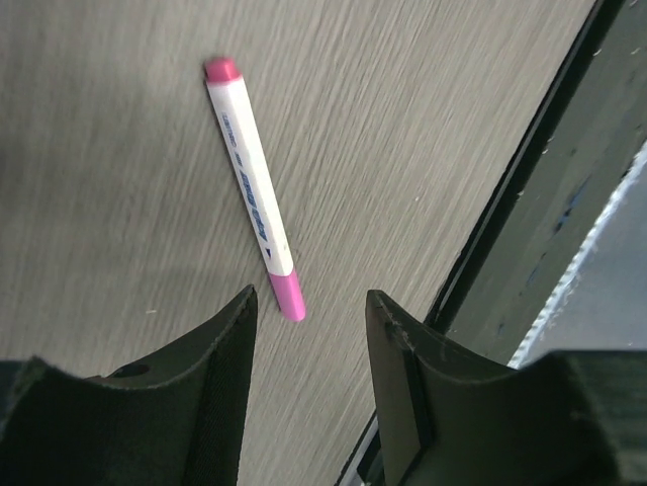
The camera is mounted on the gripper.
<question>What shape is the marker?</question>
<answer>It is a long, thin, straight cylinder.</answer>
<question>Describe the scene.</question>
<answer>A marker lies on a greyish surface with a fine streaked grain, between two dark gripper fingers at the bottom of the view. A black edge runs diagonally along the right side of the surface. Beyond it are a dark grey-green strip with blue marks and a paler grey area.</answer>
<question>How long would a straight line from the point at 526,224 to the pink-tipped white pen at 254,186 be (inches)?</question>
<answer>8.1 inches</answer>
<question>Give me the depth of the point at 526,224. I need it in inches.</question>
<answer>11.0 inches</answer>
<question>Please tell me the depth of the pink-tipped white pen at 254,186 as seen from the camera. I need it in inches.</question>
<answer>6.4 inches</answer>
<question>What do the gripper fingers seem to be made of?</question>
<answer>They seem to be made of dark plastic.</answer>
